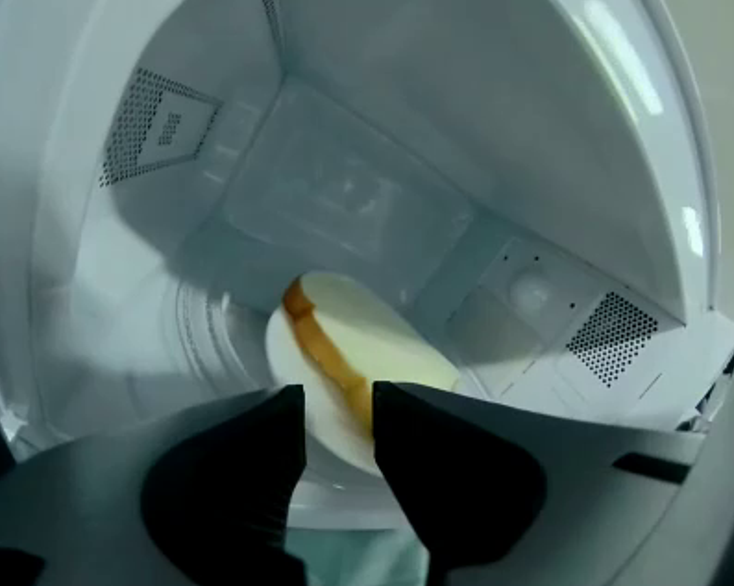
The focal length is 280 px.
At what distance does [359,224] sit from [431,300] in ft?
0.43

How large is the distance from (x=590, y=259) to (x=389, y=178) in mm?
213

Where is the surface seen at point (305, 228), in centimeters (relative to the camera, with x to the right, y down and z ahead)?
(-6.7, -7.1, 29.5)

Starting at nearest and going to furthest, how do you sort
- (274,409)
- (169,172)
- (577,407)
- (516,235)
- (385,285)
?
(274,409) < (169,172) < (577,407) < (516,235) < (385,285)

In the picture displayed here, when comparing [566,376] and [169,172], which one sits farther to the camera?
[566,376]

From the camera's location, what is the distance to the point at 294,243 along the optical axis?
0.30 meters

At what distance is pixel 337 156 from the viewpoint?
267 mm

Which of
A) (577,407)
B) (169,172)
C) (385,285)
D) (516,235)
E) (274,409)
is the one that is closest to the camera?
(274,409)

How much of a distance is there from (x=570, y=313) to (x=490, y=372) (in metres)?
0.09

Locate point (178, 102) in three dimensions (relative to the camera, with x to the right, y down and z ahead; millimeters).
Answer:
(-100, -100, 107)

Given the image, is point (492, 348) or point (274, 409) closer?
point (274, 409)

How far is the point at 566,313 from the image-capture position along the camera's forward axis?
21.2 centimetres

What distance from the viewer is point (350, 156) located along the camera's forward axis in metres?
0.27

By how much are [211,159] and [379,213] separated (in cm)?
18.7

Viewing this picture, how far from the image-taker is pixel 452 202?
1.049 ft

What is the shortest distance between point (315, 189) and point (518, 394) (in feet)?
0.89

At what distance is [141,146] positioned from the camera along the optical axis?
99mm

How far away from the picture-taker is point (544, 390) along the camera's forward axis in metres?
0.20

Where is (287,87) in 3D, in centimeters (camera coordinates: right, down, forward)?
(-7.3, -19.4, 21.5)

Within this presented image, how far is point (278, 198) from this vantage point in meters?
0.27

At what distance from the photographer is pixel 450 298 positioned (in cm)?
32.5

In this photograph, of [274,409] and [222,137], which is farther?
[222,137]

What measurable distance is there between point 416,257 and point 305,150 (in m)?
0.18
